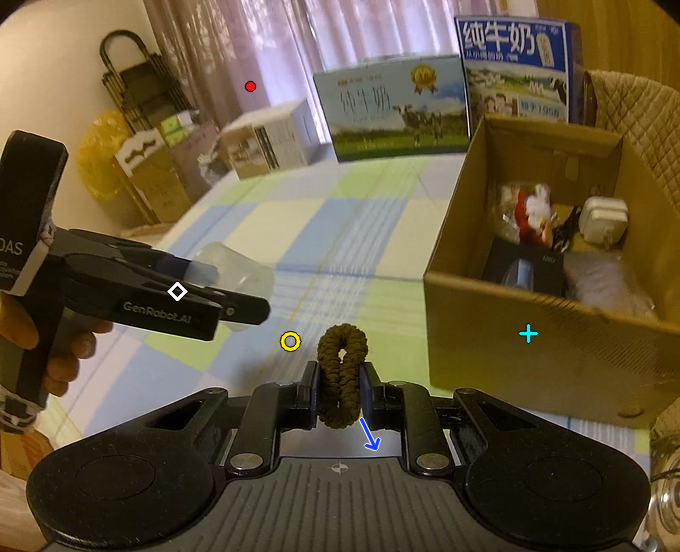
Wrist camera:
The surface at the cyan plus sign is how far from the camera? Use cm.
16.0
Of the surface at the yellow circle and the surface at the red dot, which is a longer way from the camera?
surface at the red dot
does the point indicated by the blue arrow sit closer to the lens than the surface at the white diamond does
no
